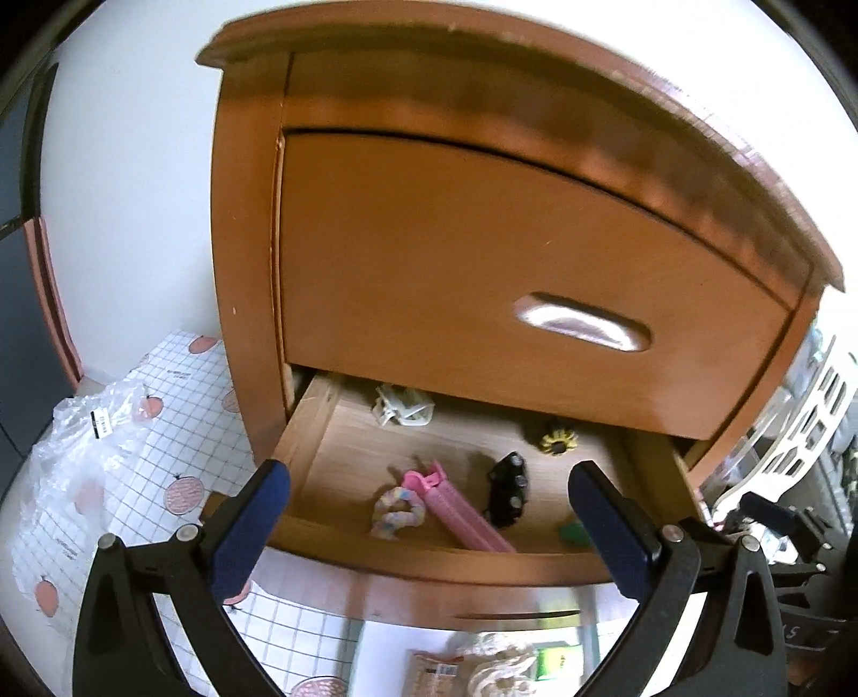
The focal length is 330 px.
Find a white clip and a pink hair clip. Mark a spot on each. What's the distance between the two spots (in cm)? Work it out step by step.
White clip: pixel (402, 410), depth ≈ 31.3 cm
Pink hair clip: pixel (456, 513), depth ≈ 23.7 cm
Gap in the image plane ≈ 8.5 cm
Depth gap = 31.3 − 23.7 = 7.6 cm
Distance = √(gap in the image plane² + depth gap²) = √(8.5² + 7.6²) = 11.4 cm
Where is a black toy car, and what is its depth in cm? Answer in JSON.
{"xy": [506, 491], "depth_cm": 26.1}
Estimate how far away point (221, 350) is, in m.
0.59
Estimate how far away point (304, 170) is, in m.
0.14
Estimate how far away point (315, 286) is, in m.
0.18
